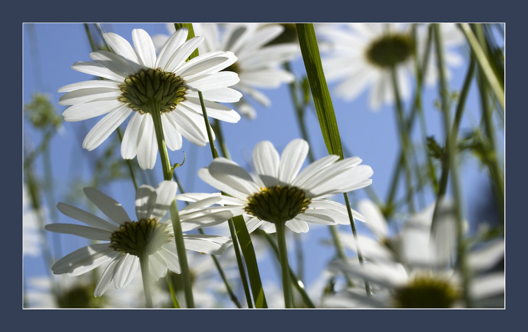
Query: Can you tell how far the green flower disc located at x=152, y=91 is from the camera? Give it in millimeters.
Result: Looks like 189 mm.
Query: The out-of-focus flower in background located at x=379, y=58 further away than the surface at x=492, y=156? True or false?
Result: True.
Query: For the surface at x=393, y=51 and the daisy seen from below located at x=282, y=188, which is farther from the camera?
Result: The surface at x=393, y=51 is further away.
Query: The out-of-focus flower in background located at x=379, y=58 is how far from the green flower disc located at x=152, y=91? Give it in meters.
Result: Best guess: 0.122 m.
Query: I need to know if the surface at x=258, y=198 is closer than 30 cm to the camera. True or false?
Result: True.
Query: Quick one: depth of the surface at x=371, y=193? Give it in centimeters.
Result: 24.8 cm, roughly.
